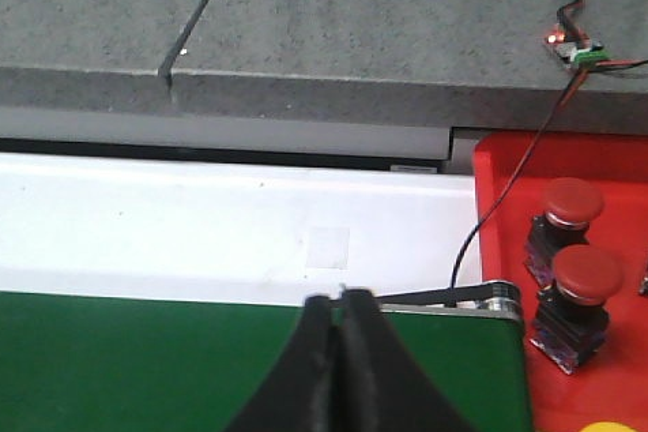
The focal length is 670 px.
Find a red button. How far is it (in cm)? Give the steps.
Pixel: (588, 275)
Opposite edges: (554, 274), (621, 274)
Span in the image = 621 - 554 = 67 px
True span ~ 3.6 cm
Distance from the camera = focal length * true span / span in the image = 670 * 3.6 / 67 = 36.0 cm
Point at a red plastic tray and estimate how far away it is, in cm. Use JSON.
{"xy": [625, 384], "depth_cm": 40.3}
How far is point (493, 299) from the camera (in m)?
0.370
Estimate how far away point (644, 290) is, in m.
0.447
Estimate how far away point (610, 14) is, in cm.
55.6
